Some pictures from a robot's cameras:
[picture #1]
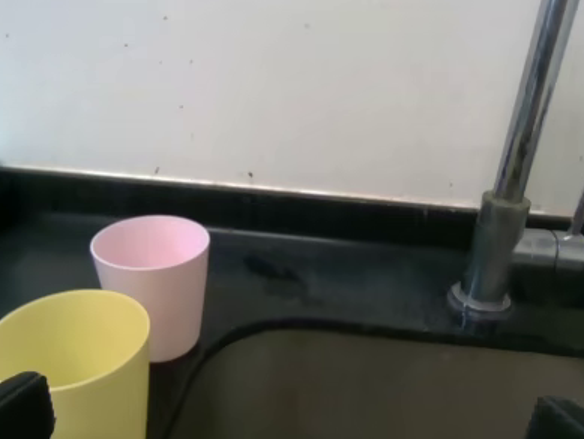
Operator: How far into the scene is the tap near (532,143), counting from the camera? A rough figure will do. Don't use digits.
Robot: Thirty-six centimetres.
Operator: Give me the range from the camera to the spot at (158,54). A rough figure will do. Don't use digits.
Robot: Forty-eight centimetres.
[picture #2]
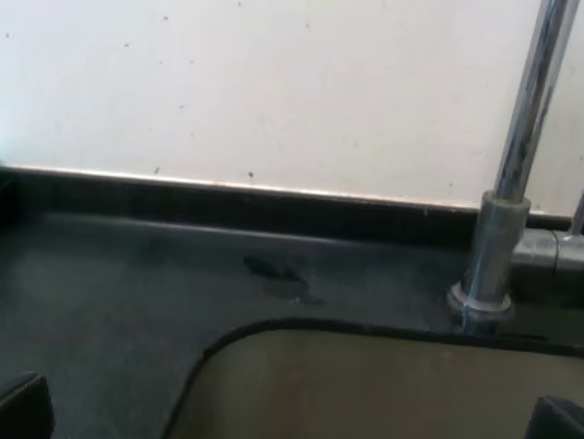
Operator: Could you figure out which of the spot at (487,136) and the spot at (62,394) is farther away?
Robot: The spot at (487,136).
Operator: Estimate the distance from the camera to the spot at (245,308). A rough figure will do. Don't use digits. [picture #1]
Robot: Forty-one centimetres.
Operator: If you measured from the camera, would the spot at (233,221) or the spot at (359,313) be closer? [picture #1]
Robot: The spot at (359,313).
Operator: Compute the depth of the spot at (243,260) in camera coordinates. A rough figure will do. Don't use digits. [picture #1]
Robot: Forty-eight centimetres.
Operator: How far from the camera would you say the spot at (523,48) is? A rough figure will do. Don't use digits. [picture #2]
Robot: Forty-four centimetres.
